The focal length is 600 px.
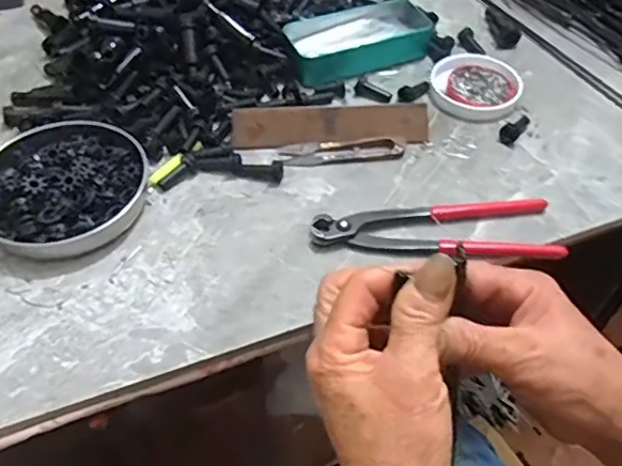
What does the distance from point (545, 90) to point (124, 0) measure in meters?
0.471

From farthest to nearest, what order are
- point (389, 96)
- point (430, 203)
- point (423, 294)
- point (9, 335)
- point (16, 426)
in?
point (389, 96) → point (430, 203) → point (9, 335) → point (16, 426) → point (423, 294)

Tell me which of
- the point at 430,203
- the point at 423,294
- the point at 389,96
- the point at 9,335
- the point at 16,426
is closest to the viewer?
the point at 423,294

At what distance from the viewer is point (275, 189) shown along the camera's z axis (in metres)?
0.533

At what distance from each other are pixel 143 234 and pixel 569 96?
1.493 ft

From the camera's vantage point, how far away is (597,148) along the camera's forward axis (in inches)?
22.83

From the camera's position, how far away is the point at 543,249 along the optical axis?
484mm

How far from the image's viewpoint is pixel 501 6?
74.3 cm

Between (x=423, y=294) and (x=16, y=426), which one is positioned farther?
(x=16, y=426)

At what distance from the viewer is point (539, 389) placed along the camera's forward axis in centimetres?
29.2

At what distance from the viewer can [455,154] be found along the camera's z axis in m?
0.566

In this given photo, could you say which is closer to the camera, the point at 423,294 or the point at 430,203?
the point at 423,294

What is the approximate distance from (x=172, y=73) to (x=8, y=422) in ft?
1.217

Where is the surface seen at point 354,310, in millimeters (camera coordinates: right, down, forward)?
(21, 37, 289)

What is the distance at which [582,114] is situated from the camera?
612 mm

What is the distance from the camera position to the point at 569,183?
54.9cm

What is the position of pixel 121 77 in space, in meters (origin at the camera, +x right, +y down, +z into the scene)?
(-0.191, -0.156, 0.607)

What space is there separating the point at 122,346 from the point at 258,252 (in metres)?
0.126

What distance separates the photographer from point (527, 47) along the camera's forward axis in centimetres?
68.0

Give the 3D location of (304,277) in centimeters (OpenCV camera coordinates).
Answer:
(-0.5, 3.5, 47.2)

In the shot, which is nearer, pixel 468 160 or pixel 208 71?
pixel 468 160

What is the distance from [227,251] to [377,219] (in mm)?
126

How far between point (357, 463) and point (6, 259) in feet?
1.158
